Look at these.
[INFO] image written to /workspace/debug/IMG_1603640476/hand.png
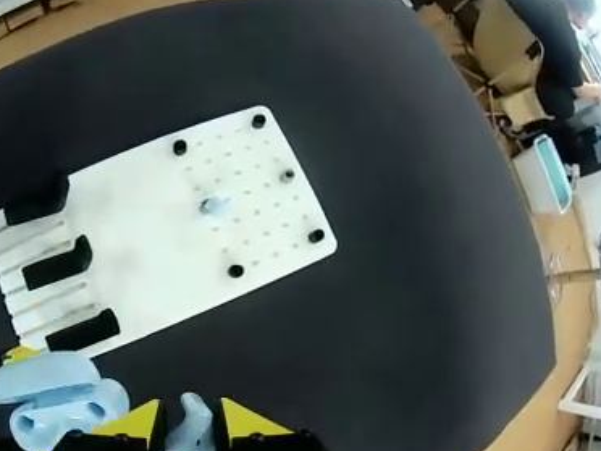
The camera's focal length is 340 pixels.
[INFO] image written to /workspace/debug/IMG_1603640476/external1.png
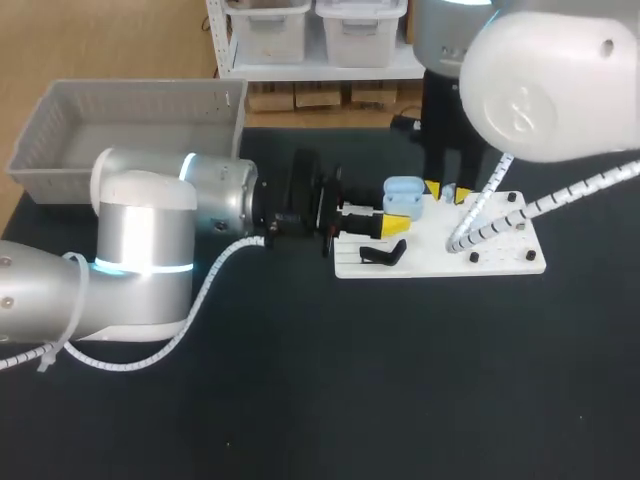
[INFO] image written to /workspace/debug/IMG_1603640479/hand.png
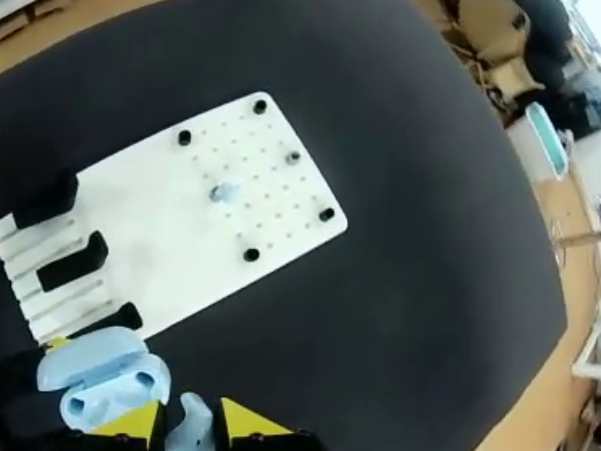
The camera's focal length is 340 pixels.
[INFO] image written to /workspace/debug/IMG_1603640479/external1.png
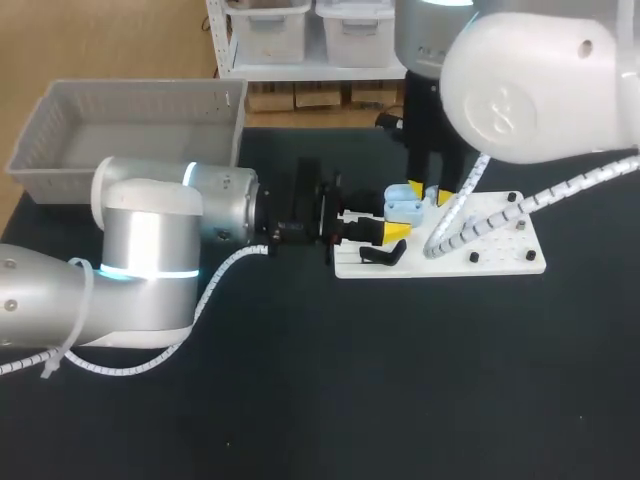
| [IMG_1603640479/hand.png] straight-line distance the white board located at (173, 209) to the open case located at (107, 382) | 18.5 centimeters |
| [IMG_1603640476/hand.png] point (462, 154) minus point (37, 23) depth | -58.8 centimeters |
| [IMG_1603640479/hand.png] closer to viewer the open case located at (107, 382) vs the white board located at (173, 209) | the open case |
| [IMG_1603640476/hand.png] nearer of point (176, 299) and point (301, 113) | point (176, 299) |
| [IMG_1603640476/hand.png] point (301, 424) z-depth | 27.6 centimeters |
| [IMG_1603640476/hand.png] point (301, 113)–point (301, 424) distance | 30.3 centimeters |
